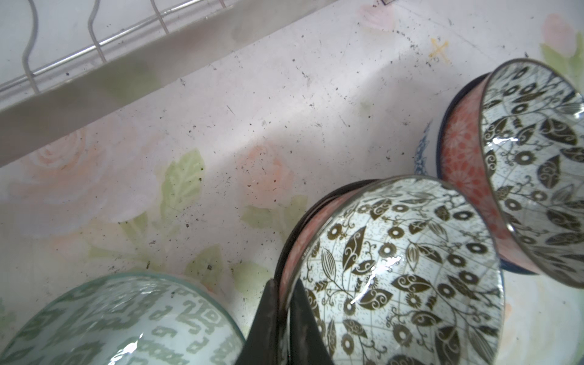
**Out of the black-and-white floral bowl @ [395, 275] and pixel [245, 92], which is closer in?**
black-and-white floral bowl @ [395, 275]

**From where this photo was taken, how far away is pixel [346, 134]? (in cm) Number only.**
17.5

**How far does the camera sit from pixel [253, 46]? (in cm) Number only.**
17.4

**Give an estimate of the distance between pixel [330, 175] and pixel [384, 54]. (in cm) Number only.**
11.8

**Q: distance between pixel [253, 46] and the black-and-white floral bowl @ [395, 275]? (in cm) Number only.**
19.6

